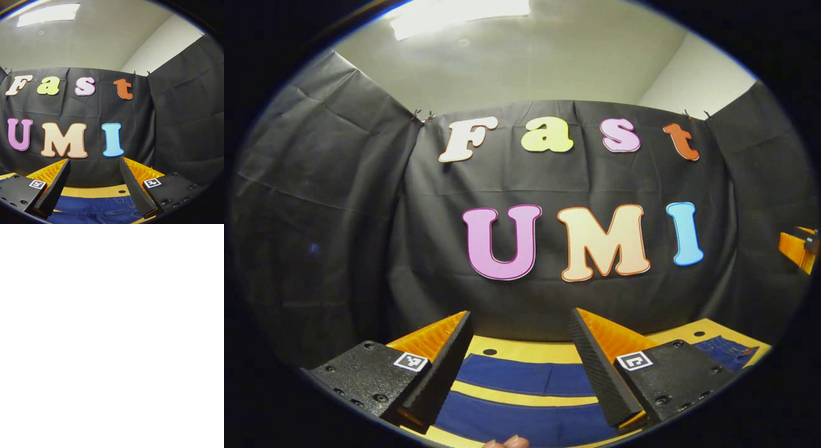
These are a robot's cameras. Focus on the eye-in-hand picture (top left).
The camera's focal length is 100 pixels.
What depth would a depth sensor at the camera report for pixel (82, 51)?
(A) 1653 mm
(B) 8271 mm
(C) 2828 mm
(D) 4836 mm
Answer:
A
Between pixel (24, 121) and pixel (113, 64), what's closest to the camera?
(A) pixel (24, 121)
(B) pixel (113, 64)
Answer:
A
In three-dimensional space, how far apart are pixel (113, 64) and pixel (82, 51)?
(A) 1687 mm
(B) 3478 mm
(C) 818 mm
(D) 397 mm
Answer:
C
Work out how far pixel (108, 86) is from the camera's viewpoint.
(A) 1605 mm
(B) 2861 mm
(C) 900 mm
(D) 505 mm
Answer:
C
